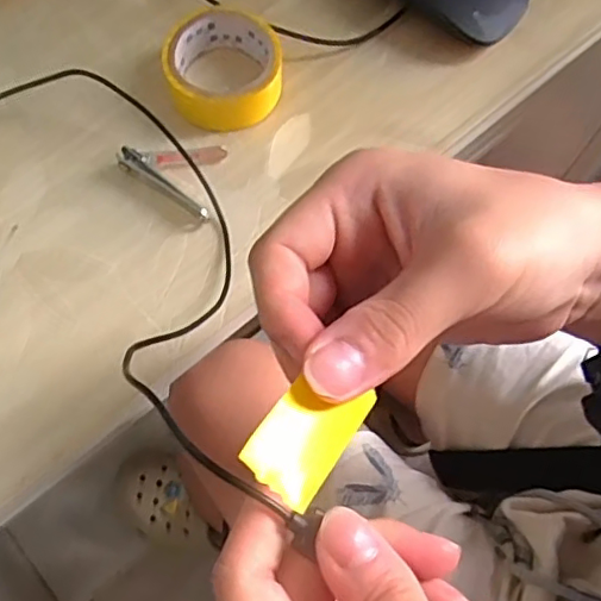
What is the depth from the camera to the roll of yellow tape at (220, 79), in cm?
35.5
